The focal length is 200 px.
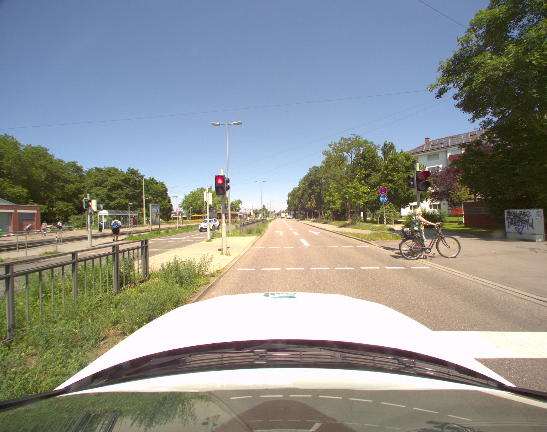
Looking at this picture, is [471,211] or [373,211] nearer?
[471,211]

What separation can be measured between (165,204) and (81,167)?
96.3 ft

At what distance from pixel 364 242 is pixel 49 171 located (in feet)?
275

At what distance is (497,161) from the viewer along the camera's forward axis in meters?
11.0

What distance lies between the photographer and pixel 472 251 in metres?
7.15

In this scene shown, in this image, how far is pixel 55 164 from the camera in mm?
62405

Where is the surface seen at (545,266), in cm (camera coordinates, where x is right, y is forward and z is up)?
(674, 514, -129)

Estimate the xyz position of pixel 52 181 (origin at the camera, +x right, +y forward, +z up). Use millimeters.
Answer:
(-63871, 58024, 9380)

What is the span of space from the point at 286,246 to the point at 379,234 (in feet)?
17.8

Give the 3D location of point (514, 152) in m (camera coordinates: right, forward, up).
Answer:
(12.07, 10.42, 3.12)

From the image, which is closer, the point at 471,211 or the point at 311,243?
the point at 311,243

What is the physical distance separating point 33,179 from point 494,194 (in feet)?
262

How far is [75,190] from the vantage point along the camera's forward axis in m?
64.8

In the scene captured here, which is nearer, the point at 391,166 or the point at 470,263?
the point at 470,263

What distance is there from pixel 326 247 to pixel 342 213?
3526cm

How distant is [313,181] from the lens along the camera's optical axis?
5881cm

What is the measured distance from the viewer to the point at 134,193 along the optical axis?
58.1m

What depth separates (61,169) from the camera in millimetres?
62164

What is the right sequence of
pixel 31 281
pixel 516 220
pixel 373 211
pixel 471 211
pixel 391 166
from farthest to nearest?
pixel 373 211
pixel 391 166
pixel 471 211
pixel 516 220
pixel 31 281

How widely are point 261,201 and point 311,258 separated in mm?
35255

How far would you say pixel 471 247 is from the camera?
788cm

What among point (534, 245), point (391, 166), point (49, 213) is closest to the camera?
point (534, 245)

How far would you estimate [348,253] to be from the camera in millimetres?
7952
